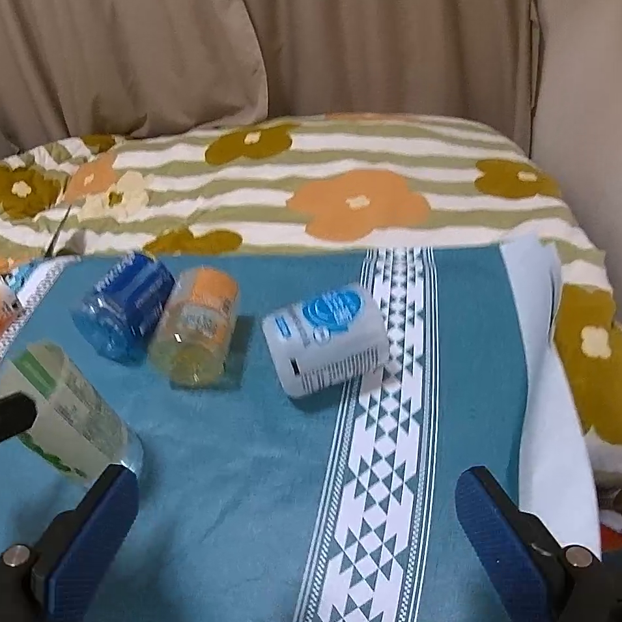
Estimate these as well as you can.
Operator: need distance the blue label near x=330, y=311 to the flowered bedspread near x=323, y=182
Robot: ~68.0cm
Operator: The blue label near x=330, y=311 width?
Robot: ~3.7cm
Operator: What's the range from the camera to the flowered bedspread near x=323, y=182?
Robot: ~83.0cm
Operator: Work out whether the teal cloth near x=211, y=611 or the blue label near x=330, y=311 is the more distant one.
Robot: The blue label
